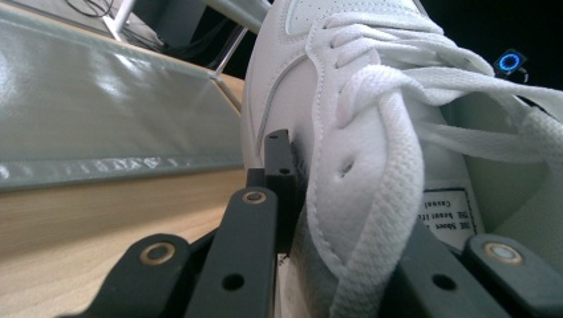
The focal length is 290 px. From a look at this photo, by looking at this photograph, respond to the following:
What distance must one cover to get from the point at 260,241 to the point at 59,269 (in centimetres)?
21.4

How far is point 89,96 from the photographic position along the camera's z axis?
1.115 ft

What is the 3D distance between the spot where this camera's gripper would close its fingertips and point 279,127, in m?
0.020

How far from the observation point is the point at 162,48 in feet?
6.582

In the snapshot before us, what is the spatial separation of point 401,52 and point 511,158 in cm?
5.2

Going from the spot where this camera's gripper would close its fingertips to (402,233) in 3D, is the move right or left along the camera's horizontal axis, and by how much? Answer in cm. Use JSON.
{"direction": "right", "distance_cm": 2.0}

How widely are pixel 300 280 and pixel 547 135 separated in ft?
0.280

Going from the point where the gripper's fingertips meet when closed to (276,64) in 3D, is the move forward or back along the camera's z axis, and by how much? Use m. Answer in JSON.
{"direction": "forward", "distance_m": 0.028}

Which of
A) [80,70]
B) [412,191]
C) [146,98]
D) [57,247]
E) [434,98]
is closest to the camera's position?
[412,191]

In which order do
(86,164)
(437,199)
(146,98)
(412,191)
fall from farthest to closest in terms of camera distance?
(146,98)
(86,164)
(437,199)
(412,191)

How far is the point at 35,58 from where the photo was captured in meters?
0.323

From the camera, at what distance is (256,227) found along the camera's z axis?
0.217ft

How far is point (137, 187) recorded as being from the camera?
295mm

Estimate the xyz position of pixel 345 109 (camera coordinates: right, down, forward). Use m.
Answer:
(0.017, -0.013, 0.078)

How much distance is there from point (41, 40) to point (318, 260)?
0.446m

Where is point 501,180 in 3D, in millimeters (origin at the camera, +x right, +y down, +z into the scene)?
(86, 8, 112)

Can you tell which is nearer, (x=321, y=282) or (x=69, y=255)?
(x=321, y=282)

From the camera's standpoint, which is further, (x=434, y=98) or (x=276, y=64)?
(x=276, y=64)

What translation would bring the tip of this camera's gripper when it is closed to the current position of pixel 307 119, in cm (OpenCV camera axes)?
(0.4, -0.9, -0.9)

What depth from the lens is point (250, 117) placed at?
161 millimetres

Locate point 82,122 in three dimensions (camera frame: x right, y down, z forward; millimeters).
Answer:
(-211, -39, 304)

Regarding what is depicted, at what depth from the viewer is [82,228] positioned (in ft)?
0.757

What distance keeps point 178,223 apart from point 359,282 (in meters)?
0.271

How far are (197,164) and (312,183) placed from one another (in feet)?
1.073

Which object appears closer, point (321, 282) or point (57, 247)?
point (321, 282)

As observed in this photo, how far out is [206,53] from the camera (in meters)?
1.816

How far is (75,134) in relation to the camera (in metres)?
0.287
